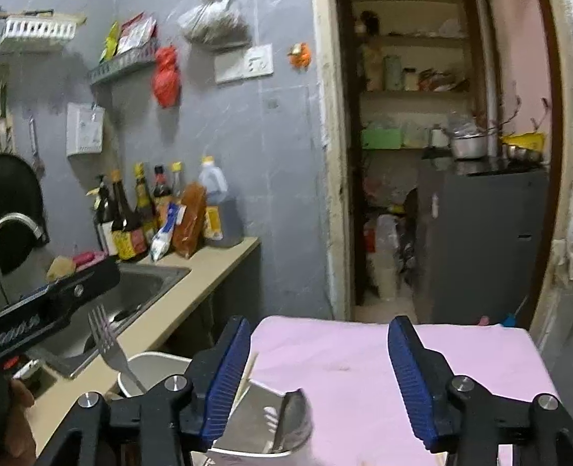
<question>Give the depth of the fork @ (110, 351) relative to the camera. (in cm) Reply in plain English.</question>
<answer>The fork @ (110, 351) is at a depth of 23.5 centimetres.</answer>
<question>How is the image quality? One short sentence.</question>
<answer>The scene is well lit and mostly clear, though a little soft in detail.</answer>
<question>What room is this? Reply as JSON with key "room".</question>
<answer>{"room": "kitchen"}</answer>
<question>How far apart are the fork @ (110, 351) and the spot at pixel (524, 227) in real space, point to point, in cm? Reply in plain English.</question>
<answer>The vector from the fork @ (110, 351) to the spot at pixel (524, 227) has a length of 136.0 centimetres.</answer>
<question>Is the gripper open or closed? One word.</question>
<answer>Open</answer>
